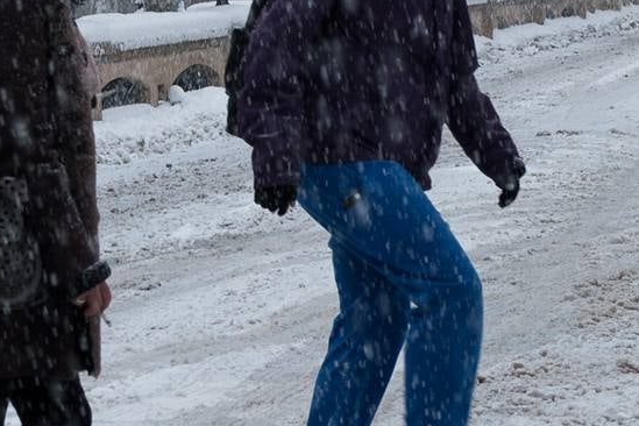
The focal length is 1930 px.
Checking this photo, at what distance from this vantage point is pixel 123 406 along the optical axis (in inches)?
241

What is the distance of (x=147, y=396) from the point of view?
20.6 ft

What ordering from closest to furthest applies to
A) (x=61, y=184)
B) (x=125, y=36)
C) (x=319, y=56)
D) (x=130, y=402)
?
(x=61, y=184)
(x=319, y=56)
(x=130, y=402)
(x=125, y=36)

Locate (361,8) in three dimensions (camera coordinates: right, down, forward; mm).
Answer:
(90, -439, 4135)

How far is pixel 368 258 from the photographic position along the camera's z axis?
13.8 feet

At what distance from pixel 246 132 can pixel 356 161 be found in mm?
243

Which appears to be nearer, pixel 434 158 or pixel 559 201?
pixel 434 158

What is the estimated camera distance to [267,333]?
24.0 feet

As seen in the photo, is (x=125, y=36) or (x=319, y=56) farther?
(x=125, y=36)

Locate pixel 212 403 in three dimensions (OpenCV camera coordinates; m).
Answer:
(-0.34, 0.60, 6.17)

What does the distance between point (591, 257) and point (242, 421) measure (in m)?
3.31

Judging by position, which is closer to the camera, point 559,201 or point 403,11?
point 403,11

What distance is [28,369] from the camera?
11.6 feet

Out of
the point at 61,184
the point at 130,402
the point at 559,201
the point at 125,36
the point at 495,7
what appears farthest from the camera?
the point at 495,7

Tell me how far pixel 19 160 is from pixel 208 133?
11.6 m

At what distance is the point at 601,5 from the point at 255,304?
2845cm

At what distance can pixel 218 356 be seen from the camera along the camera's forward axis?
6.89 m

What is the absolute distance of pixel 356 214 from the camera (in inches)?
163

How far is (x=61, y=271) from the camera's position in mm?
3504

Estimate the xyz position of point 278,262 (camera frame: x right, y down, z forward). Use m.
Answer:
(-0.19, 0.23, 8.96)

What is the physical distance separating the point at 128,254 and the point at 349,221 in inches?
205

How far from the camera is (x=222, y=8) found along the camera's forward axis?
18.5 meters

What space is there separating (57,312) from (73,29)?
52cm
